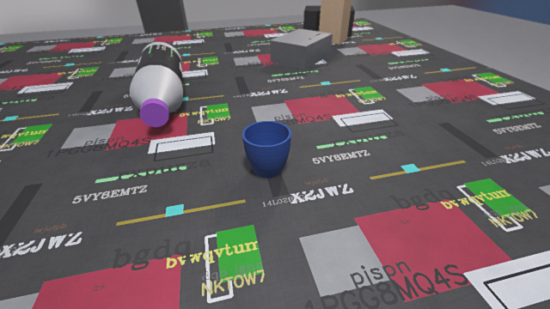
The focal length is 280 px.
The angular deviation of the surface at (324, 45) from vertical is 0°.
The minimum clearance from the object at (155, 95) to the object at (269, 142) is 10.8 centimeters.
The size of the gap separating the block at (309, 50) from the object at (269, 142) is 27.0 centimeters.
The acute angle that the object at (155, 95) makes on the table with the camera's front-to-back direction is 15°.
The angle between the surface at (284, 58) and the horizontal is 90°.
